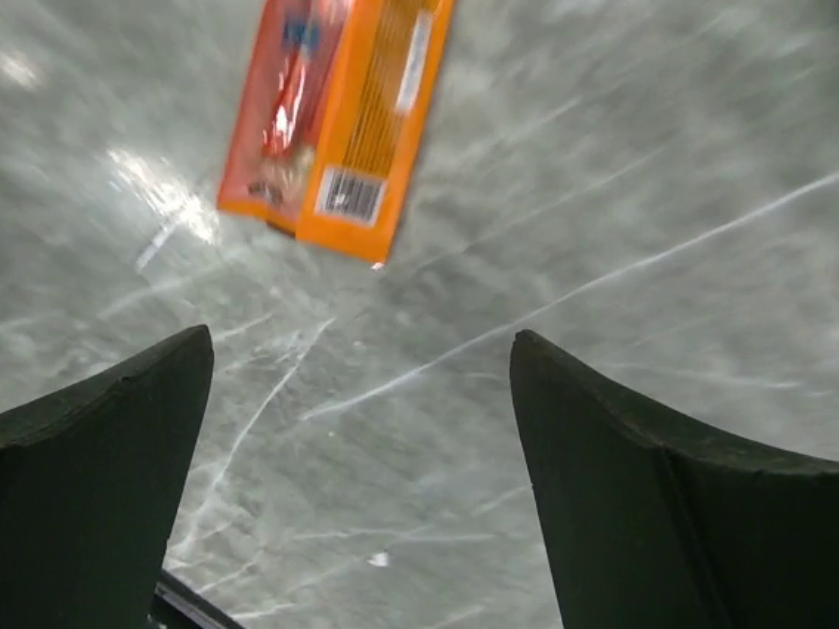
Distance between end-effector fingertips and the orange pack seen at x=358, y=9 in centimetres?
About 12.4 cm straight-line.
